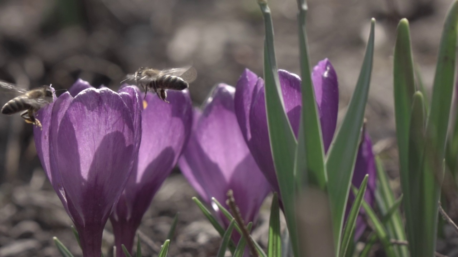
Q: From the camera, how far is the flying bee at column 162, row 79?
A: 8.3 inches.
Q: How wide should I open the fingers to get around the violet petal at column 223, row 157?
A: 0.7 inches.
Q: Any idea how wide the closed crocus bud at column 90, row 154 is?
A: 0.9 inches.
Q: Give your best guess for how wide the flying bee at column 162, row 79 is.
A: 0.3 inches.
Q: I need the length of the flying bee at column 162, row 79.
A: 0.8 inches.
